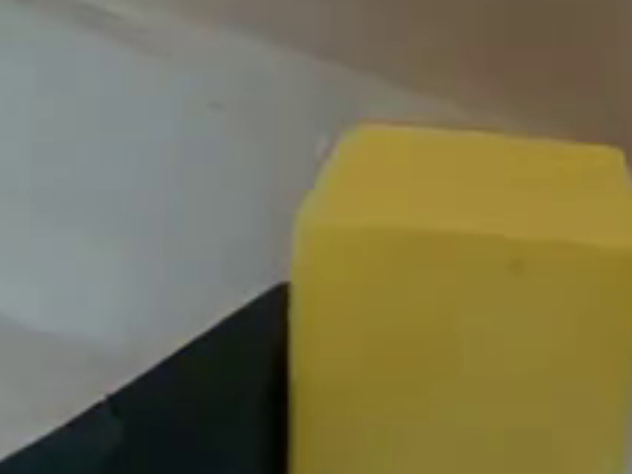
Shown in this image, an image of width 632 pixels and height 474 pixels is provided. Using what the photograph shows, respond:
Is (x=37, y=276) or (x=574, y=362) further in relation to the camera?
(x=37, y=276)

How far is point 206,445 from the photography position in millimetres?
72

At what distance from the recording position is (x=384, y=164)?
0.304 ft

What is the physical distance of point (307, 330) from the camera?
0.082m

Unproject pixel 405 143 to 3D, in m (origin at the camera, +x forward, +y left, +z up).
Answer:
(0.099, -0.010, 0.010)

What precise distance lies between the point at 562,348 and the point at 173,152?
0.176 feet

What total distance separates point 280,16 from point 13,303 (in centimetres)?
5.1

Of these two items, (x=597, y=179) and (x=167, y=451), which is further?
(x=597, y=179)

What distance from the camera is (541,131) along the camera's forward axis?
0.336ft

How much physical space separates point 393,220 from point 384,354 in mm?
11

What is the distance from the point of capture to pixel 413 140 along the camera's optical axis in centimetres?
10.0

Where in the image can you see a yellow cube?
(470,327)

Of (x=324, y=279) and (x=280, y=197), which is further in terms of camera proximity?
(x=280, y=197)

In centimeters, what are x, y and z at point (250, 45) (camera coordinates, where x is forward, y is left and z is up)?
(10.6, 0.7, 2.1)

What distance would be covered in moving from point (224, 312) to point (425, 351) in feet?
0.142

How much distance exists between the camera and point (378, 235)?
0.079 m

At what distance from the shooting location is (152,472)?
0.066m

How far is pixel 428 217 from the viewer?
8.0 cm
